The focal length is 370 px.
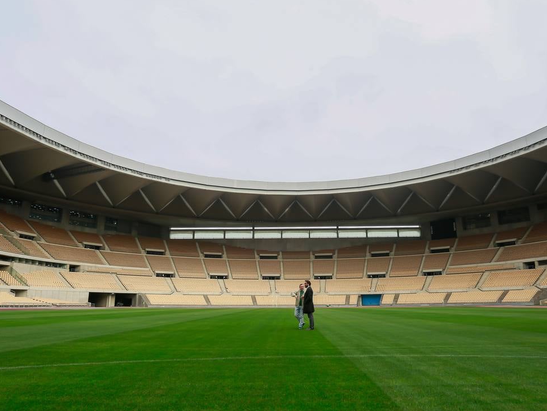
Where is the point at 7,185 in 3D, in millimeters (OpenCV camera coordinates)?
(-26287, -1940, 37338)

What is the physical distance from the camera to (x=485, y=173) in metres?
37.0

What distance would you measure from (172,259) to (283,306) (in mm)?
17173

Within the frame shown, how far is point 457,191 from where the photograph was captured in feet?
139

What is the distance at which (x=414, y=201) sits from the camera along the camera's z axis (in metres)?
46.0

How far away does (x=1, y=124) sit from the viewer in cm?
2676

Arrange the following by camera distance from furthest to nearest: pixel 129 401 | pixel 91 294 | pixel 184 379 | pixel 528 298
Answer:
pixel 91 294 → pixel 528 298 → pixel 184 379 → pixel 129 401

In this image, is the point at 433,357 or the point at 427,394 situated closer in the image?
the point at 427,394

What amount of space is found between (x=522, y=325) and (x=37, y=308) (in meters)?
29.5

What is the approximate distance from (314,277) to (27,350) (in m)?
44.5

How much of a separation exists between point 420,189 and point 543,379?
1614 inches

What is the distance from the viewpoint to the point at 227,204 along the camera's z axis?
158ft

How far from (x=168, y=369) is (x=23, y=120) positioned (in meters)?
31.8

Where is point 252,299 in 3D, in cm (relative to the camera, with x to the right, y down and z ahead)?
(-237, 1098, 4285)

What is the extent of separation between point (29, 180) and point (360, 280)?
124 ft

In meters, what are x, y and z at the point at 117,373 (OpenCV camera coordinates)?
(-1.86, 2.02, 4.46)

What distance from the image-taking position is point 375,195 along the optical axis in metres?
45.6

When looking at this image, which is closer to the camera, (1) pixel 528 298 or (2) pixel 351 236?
(1) pixel 528 298

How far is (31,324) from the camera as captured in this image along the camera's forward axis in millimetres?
12032

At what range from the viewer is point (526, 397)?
3.16 meters

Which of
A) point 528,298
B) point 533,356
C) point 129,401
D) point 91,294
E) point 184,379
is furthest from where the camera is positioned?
point 91,294

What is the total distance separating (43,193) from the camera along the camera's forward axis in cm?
3992

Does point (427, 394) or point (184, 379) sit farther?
point (184, 379)
